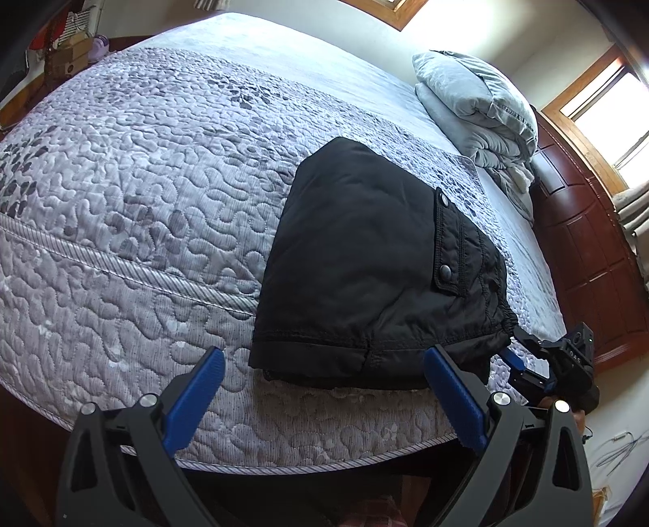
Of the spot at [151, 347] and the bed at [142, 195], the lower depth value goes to the spot at [151, 347].
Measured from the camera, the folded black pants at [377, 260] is 19.0 cm away.
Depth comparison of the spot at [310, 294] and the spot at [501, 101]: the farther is the spot at [501, 101].
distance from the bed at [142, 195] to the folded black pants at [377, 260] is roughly 24.3 cm
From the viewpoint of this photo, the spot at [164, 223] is 20.2 cm away.
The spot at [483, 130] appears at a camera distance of 81.5 cm.
